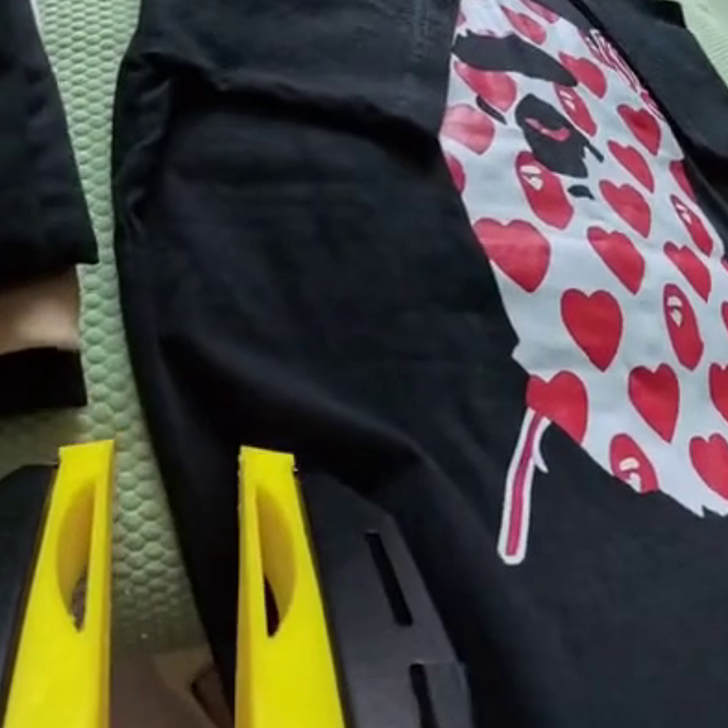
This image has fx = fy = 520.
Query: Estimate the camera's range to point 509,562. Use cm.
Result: 20.0 centimeters
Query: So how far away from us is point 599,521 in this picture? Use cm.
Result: 22.5 centimeters
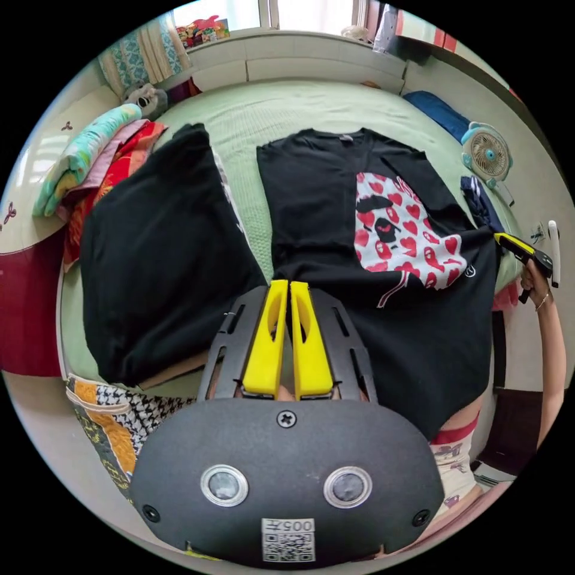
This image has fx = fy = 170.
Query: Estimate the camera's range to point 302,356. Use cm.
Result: 7.6 centimeters
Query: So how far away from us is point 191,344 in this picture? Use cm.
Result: 19.3 centimeters
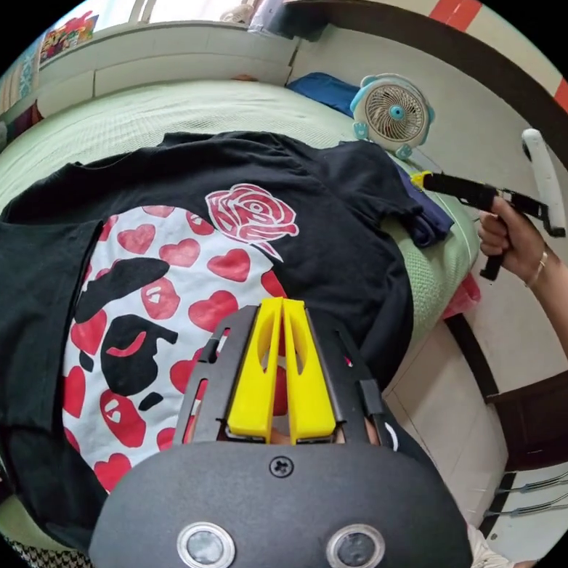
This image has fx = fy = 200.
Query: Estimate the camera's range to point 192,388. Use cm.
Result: 6.8 centimeters
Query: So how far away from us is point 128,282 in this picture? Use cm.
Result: 15.3 centimeters
